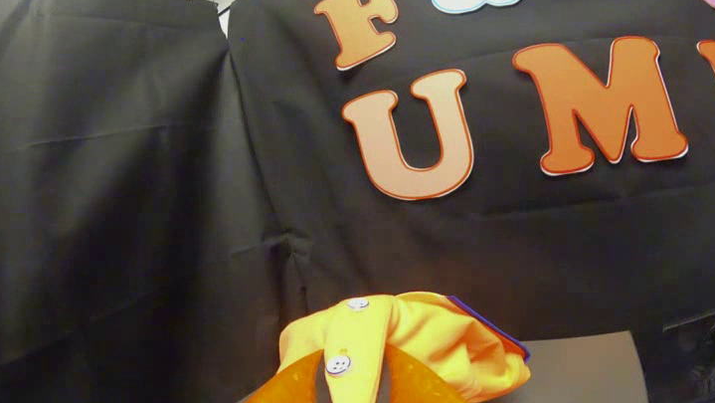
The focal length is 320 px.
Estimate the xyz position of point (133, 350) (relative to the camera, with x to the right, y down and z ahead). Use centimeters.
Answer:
(-45.8, 34.7, 46.1)

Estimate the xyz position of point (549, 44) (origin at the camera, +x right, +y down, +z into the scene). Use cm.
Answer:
(43.3, -41.0, 53.7)

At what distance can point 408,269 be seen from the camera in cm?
83.1

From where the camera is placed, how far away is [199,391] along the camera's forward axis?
556 mm

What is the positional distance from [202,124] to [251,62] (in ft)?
1.014

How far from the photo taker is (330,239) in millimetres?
908

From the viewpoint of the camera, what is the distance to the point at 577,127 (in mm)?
557

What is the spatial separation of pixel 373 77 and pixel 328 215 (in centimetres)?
45.0

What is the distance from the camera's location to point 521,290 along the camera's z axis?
681mm

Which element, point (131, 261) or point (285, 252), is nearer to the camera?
point (131, 261)

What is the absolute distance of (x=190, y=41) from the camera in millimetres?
724

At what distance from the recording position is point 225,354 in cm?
64.7

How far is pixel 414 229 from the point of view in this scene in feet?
2.627

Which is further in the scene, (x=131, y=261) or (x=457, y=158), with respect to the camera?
(x=457, y=158)

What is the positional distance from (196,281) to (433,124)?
0.689 meters

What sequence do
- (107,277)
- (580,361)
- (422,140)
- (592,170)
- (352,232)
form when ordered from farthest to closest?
(352,232) → (422,140) → (592,170) → (107,277) → (580,361)

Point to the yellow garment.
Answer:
(439,343)

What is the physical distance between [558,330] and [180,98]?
118.3 centimetres
